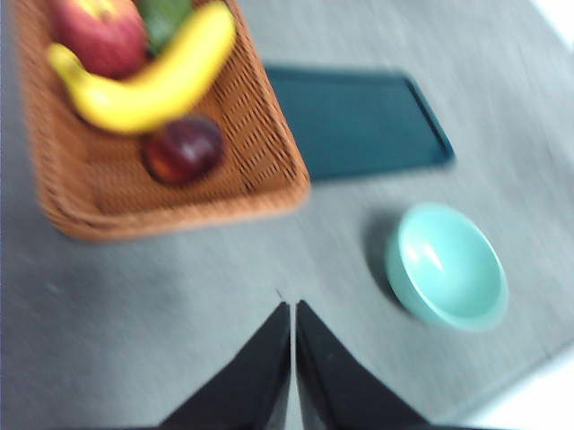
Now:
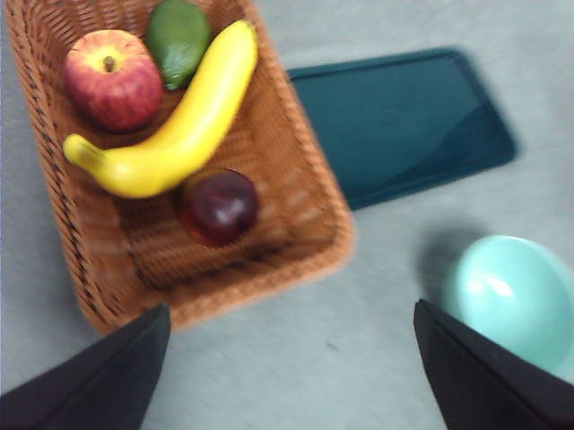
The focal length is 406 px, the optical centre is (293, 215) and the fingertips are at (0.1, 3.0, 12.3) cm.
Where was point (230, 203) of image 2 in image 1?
[198, 141]
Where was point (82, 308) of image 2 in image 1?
[43, 202]
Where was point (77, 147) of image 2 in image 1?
[65, 57]
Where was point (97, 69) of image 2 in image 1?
[89, 12]
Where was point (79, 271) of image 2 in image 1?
[45, 170]
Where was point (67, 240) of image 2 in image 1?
[38, 141]
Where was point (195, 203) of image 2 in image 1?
[165, 135]
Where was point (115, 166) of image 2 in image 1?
[94, 89]
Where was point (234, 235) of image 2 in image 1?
[197, 173]
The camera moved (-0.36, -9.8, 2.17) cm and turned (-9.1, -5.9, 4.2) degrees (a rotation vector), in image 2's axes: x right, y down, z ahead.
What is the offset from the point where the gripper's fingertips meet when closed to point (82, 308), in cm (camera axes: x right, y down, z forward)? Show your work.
Same point in image 1: (43, 202)
Lens distortion: small
Without the rotation = (43, 202) rotated by (9.1, 5.9, -4.2) degrees = (92, 155)
Disparity in y = 155 − 308 = -153 px
Pixels from centre = 155 − 215 = -60 px
Depth = (focal length × move down − pixels from centre × move ahead) ÷ disparity = (406 × (-9.8) − (-60) × 2.17) ÷ (-153) = (-3978.8 − (-130.2)) ÷ (-153) = -3848.6 ÷ (-153) = 25.2 cm
Right of the camera = (x − centre x) × depth ÷ focal length = (82 − 293) × 25.2 ÷ 406 = -13.1 cm
Down from the camera = (y − centre y) × depth ÷ focal length = (308 − 215) × 25.2 ÷ 406 = 5.8 cm
Offset = (right, down, depth) − fingertips = (-13.1, 5.8, 25.2) − (0.1, 3.0, 12.3) = (-13.2, 2.8, 12.9) cm
If I closed now, would that point be between the fingertips? no
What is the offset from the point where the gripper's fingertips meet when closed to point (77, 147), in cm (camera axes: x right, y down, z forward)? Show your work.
Same point in image 1: (65, 57)
Lens distortion: small
Without the rotation = (65, 57) rotated by (9.1, 5.9, -4.2) degrees = (90, 5)
Disparity in y = 5 − 147 = -142 px
Pixels from centre = 5 − 215 = -210 px
Depth = (focal length × move down − pixels from centre × move ahead) ÷ disparity = (406 × (-9.8) − (-210) × 2.17) ÷ (-142) = (-3978.8 − (-455.7)) ÷ (-142) = -3523.1 ÷ (-142) = 24.8 cm
Right of the camera = (x − centre x) × depth ÷ focal length = (77 − 293) × 24.8 ÷ 406 = -13.2 cm
Down from the camera = (y − centre y) × depth ÷ focal length = (147 − 215) × 24.8 ÷ 406 = -4.2 cm
Offset = (right, down, depth) − fingertips = (-13.2, -4.2, 24.8) − (0.1, 3.0, 12.3) = (-13.3, -7.2, 12.5) cm
If I closed now, would that point be between the fingertips? no
